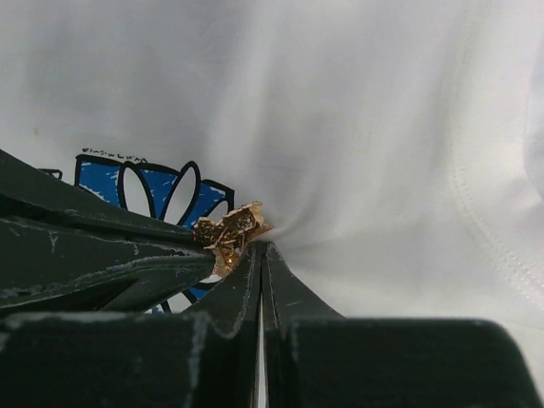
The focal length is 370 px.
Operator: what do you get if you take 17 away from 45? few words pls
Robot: 28
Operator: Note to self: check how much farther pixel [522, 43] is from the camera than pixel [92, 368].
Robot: 102 mm
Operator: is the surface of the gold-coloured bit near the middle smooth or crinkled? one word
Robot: Crinkled
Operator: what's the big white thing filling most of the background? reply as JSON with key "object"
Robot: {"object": "fabric"}
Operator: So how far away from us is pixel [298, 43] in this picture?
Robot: 138 mm
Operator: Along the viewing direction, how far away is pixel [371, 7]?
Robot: 135 mm
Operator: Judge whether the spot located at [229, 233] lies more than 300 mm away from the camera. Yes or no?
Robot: No
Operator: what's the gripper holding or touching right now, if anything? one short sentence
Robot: The gripper's tips are touching white fabric, right by a crumpled gold-coloured bit.
